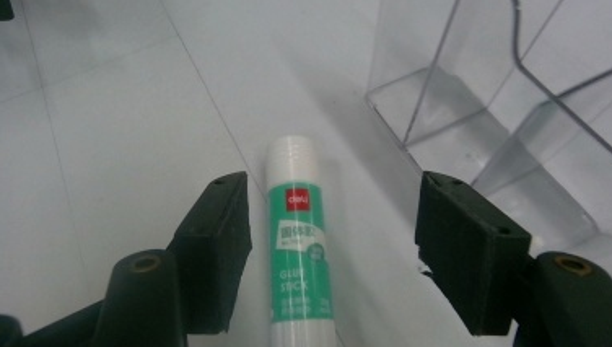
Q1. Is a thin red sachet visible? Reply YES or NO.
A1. NO

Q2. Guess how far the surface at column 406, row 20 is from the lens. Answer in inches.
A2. 5.6 inches

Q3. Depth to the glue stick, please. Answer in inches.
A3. 5.4 inches

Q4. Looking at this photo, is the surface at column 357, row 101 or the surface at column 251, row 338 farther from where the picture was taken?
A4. The surface at column 357, row 101

